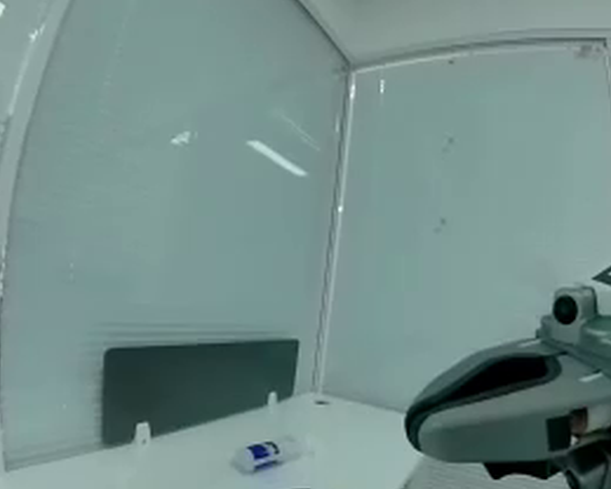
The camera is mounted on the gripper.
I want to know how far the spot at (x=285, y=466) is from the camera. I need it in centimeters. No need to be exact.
The spot at (x=285, y=466) sits about 71cm away.
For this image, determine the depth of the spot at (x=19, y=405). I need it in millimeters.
It's 553mm away.
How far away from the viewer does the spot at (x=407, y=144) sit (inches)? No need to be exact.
Its depth is about 58in.
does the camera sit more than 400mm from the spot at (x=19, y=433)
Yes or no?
Yes.
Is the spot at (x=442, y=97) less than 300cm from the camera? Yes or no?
Yes.
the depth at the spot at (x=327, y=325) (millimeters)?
It's 1522mm away.
